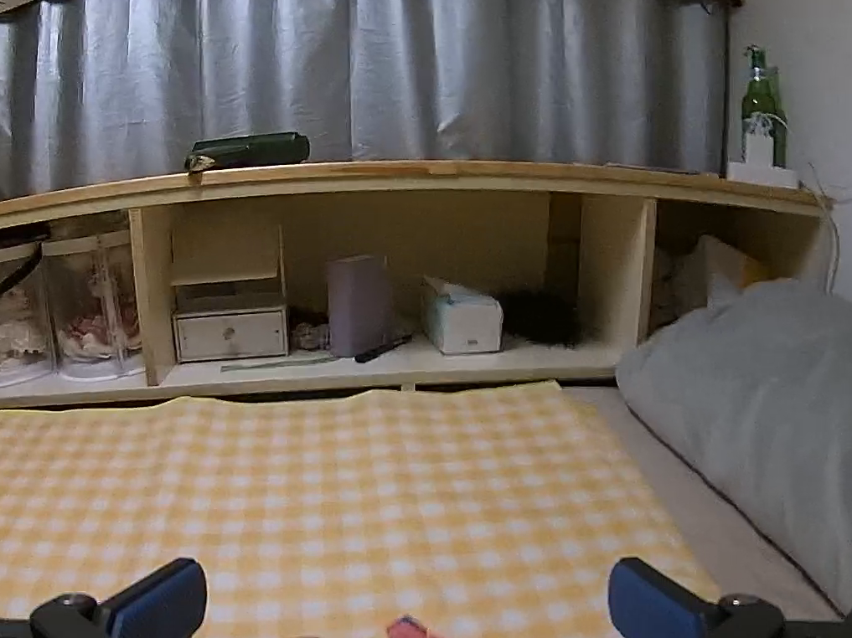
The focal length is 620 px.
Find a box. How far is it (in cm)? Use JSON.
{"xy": [462, 321], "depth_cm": 89.0}
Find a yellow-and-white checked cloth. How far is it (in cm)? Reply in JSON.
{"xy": [475, 513], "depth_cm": 59.6}
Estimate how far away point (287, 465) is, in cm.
67.4
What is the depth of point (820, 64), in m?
0.753
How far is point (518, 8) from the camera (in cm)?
94.7
